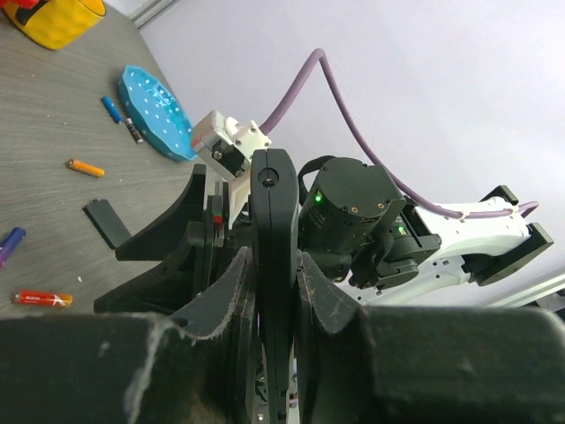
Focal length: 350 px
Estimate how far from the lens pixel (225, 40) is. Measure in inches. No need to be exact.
roughly 32 in

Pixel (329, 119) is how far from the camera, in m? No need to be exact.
roughly 0.81 m

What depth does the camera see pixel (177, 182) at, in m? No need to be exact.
roughly 0.60 m

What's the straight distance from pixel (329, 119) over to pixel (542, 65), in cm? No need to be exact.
roughly 46 cm

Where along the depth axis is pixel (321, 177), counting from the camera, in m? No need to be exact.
roughly 0.24 m

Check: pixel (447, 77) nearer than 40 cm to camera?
no

